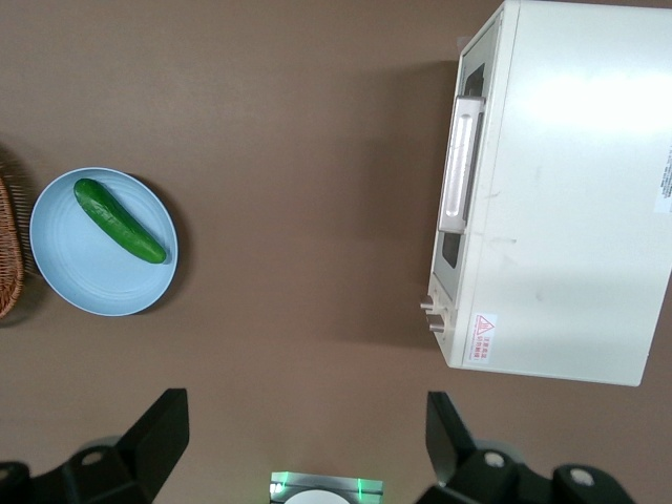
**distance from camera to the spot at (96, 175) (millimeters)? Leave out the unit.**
591

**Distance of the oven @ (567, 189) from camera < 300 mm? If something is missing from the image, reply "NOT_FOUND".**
No.

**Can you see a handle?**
Yes.

